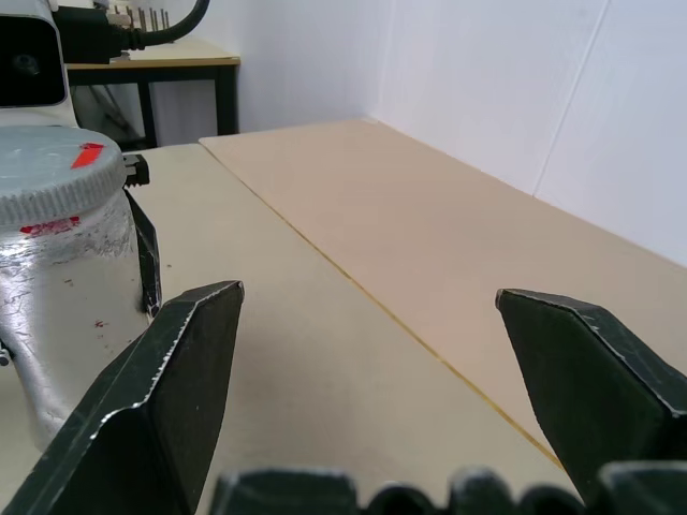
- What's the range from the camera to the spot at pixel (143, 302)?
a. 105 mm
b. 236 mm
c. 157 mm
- c
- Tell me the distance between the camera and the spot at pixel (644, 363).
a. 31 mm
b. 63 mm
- b
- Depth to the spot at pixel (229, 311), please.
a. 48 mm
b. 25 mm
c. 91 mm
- c
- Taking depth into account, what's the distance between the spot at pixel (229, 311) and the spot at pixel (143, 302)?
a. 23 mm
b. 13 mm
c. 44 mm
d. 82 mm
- d
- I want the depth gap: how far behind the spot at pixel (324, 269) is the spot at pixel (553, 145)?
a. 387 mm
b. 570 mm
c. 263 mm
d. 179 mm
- d
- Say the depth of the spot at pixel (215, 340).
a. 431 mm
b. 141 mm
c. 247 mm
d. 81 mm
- d
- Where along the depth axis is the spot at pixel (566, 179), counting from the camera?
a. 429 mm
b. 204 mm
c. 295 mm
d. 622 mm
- d
